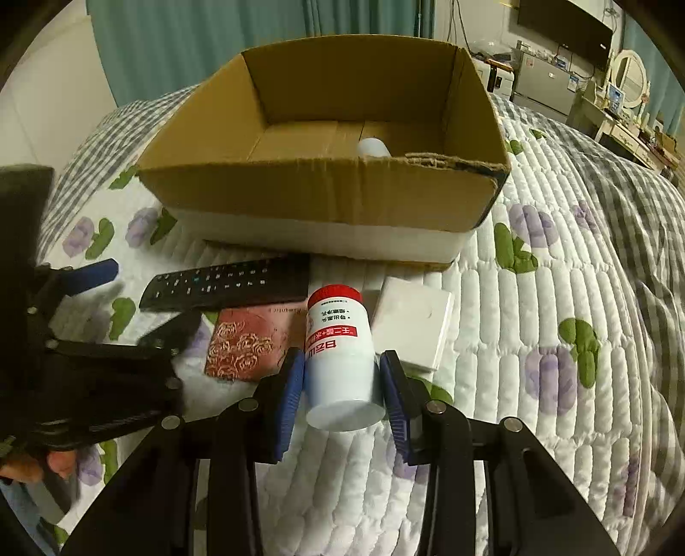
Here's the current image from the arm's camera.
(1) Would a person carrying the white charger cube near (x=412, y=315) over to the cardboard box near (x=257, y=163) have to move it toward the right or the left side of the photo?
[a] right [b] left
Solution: b
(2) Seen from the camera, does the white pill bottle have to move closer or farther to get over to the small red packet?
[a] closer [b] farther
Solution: b
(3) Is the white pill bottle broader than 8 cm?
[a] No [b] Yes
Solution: a
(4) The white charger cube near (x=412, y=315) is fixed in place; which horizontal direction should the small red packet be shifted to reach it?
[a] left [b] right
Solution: b
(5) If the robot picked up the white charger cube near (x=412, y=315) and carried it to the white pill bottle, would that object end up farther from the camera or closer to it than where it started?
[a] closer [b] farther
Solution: a
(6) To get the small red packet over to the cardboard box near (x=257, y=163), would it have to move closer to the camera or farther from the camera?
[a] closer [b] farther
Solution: a
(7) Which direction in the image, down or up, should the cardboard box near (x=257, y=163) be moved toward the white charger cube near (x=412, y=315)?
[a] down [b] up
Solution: a
